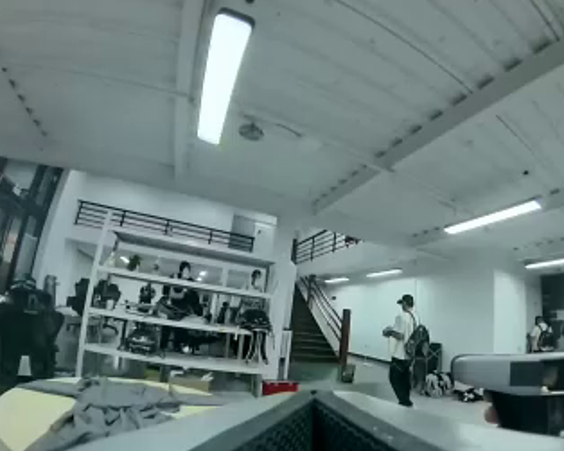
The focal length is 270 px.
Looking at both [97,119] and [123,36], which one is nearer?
[123,36]

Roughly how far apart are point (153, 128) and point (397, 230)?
3940 millimetres

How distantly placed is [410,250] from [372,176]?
244.9cm

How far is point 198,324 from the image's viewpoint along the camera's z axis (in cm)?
265.2

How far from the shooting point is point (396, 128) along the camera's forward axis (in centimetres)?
224.3

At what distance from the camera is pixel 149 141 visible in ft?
9.68

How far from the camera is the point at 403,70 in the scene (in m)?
1.69

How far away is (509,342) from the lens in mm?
3748

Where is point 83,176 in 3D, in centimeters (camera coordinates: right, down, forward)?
(-644.7, -172.2, 797.0)

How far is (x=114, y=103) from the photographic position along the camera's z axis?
236.1cm

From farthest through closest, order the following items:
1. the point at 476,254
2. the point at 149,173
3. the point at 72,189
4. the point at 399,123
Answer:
the point at 72,189 → the point at 476,254 → the point at 149,173 → the point at 399,123

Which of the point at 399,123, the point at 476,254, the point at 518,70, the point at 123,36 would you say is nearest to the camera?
the point at 518,70

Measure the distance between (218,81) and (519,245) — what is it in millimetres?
5441

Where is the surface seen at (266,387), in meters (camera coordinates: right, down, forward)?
(-0.177, 1.603, 2.413)

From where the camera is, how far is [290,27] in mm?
1570

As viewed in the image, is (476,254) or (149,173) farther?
(476,254)

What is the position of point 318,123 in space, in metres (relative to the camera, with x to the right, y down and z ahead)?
(0.319, -0.929, 2.395)

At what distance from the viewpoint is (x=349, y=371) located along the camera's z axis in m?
3.76

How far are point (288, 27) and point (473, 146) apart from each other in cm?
189.5

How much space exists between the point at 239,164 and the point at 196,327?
6.330ft

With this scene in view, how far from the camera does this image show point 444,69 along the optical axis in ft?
5.13

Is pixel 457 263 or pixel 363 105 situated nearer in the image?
pixel 363 105

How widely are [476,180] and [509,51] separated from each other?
1.69 m
